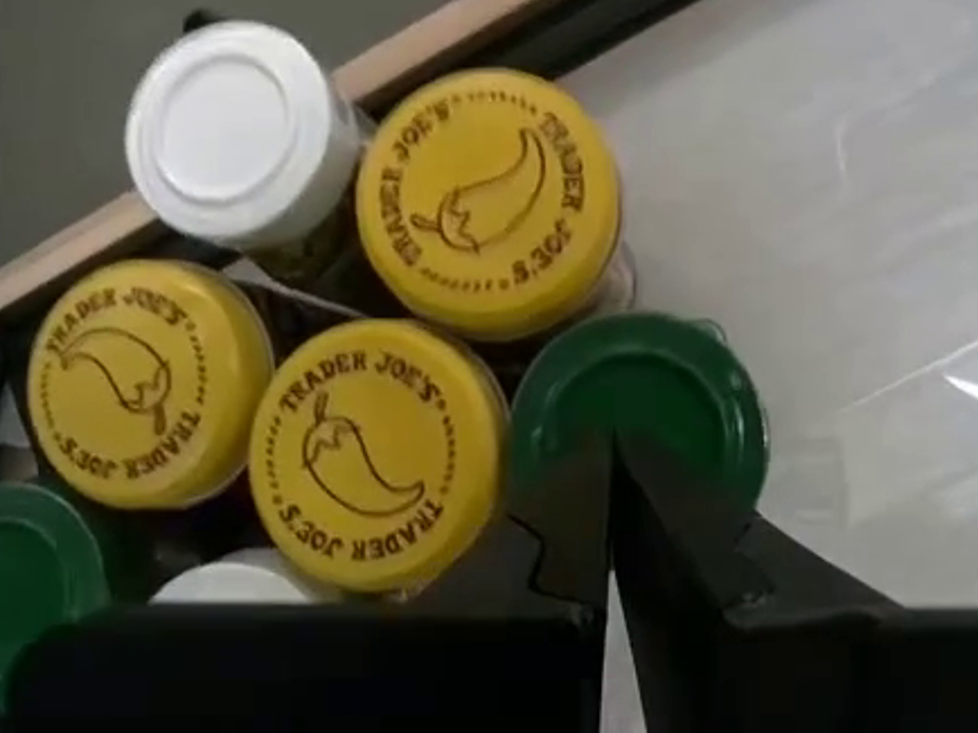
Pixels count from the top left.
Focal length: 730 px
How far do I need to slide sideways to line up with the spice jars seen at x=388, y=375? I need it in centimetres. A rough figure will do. left: 4
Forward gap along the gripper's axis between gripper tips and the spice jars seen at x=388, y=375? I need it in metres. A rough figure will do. 0.03
